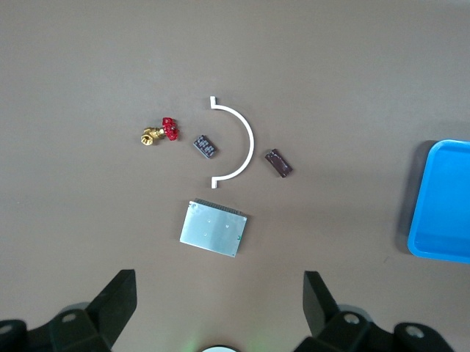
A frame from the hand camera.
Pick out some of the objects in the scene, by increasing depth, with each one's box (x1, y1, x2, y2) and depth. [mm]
brass valve: [141, 117, 178, 146]; 591 mm
white curved handle: [210, 96, 254, 188]; 601 mm
black electronic component: [193, 135, 217, 158]; 611 mm
black electronic component: [265, 149, 293, 178]; 621 mm
silver metal box: [180, 199, 247, 257]; 629 mm
blue plastic tray: [408, 140, 470, 263]; 644 mm

